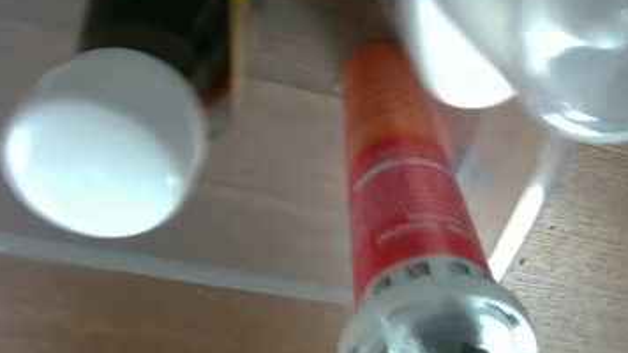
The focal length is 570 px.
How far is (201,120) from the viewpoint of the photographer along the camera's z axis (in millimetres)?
119

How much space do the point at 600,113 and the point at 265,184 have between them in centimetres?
18.2

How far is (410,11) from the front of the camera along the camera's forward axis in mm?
108

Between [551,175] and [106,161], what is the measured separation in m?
0.192

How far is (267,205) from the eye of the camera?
0.247m

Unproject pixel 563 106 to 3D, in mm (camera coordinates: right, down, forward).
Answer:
(32, -9, 70)

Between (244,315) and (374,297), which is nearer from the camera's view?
(374,297)

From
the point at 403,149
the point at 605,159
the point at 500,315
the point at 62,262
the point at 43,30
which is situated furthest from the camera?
the point at 62,262

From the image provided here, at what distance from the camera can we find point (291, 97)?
222 millimetres

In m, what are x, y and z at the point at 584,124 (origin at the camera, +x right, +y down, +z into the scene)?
(0.036, -0.007, 0.071)

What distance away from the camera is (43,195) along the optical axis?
0.355 ft

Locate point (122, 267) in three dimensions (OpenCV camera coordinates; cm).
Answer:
(-8.2, 4.0, 26.4)

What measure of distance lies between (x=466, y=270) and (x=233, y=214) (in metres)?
0.161

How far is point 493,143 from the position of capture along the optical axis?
0.230 metres

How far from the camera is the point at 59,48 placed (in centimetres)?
21.4

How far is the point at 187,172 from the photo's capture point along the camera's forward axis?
4.35 inches

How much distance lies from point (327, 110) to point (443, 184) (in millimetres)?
104

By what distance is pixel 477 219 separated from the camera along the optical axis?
0.250 metres

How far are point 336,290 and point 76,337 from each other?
0.123 m

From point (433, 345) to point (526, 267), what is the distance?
188 millimetres

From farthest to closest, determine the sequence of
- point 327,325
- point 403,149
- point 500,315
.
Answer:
point 327,325, point 403,149, point 500,315

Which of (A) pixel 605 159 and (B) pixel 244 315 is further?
(B) pixel 244 315
